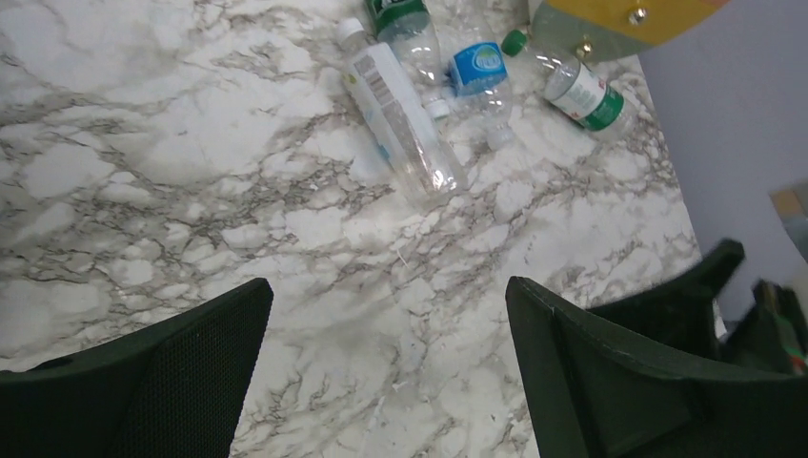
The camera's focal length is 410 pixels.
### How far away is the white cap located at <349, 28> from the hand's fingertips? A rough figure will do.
0.36 m

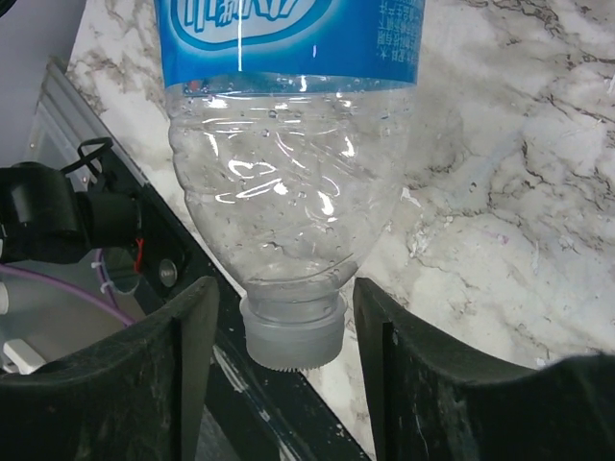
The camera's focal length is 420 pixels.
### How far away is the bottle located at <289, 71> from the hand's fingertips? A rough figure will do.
0.08 m

